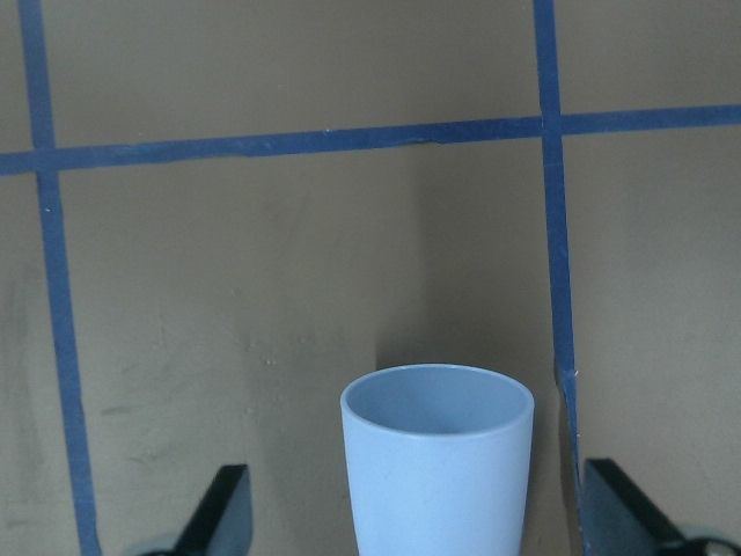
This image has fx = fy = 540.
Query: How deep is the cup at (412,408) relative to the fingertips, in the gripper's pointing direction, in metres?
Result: 0.096 metres
